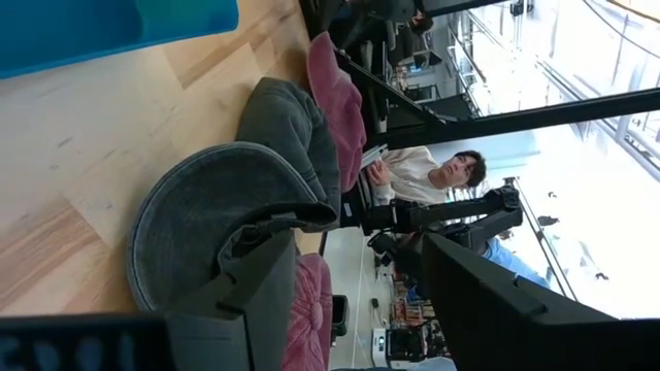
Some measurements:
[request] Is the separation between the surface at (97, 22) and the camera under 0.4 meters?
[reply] yes
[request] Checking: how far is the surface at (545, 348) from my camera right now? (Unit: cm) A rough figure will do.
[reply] 5 centimeters.
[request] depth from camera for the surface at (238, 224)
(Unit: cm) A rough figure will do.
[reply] It's about 27 centimeters away.
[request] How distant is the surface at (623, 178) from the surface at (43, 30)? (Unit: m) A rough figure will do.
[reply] ~4.29 meters
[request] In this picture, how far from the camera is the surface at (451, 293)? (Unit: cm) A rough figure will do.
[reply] Its depth is about 9 centimeters.
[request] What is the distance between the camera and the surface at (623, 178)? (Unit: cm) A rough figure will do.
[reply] It's about 323 centimeters away.
